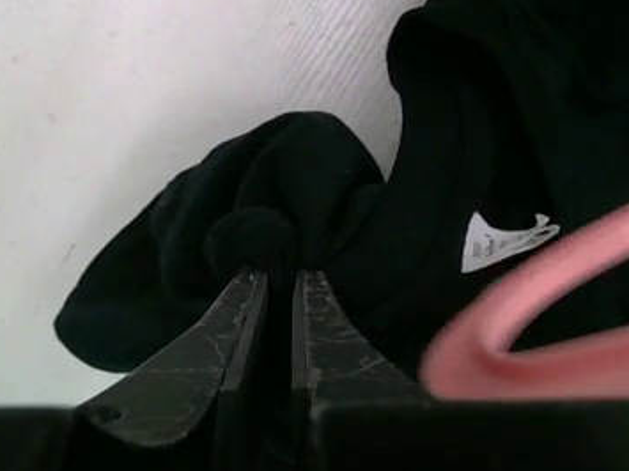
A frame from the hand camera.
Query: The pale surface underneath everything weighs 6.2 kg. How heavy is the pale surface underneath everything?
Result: The pale surface weighs 6.2 kg.
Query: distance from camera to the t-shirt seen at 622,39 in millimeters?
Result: about 268 millimeters
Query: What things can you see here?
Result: Black T-shirt with white tag, pink hanger, dark gripper jaws, white surface
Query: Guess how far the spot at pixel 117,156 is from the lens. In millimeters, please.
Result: about 334 millimeters
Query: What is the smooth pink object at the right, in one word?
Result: Hanger
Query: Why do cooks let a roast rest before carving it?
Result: Resting helps the meat hold on to its juices when it is cut.
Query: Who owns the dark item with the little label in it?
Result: Can't tell from the photo.
